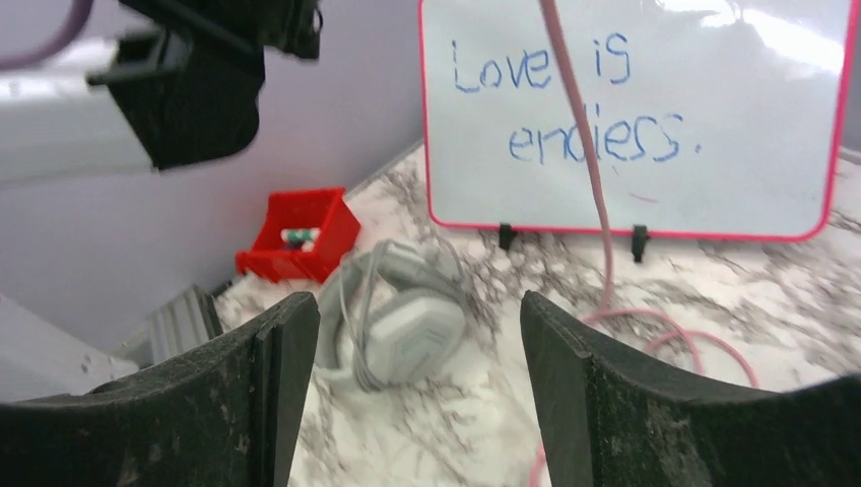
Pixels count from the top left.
| sideways offset of the whiteboard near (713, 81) from fingertips (centimeters) | 27.4 right |
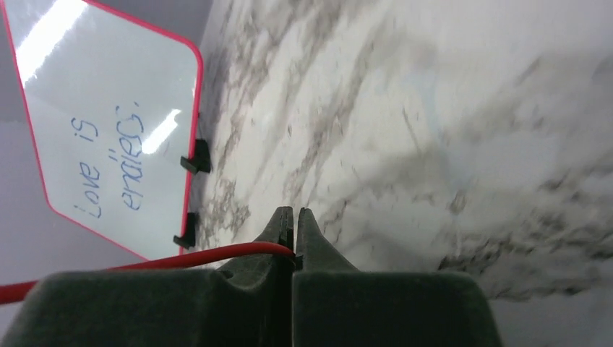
| sideways offset of the whiteboard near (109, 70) from fingertips (centimeters) | 25.2 left |
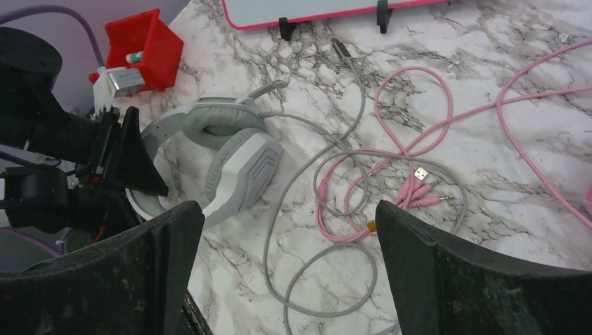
| sideways offset of the padded ear cup near (243, 135) from fingertips (centimeters) | 6.2 left |
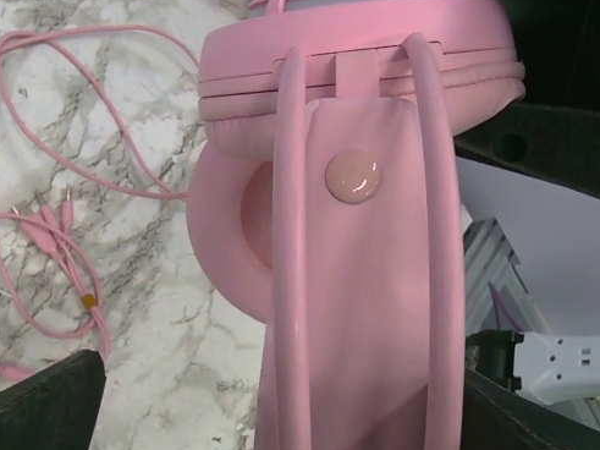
| sideways offset of the pink headphones near (346, 83) from fingertips (centimeters) | 2.3 right |
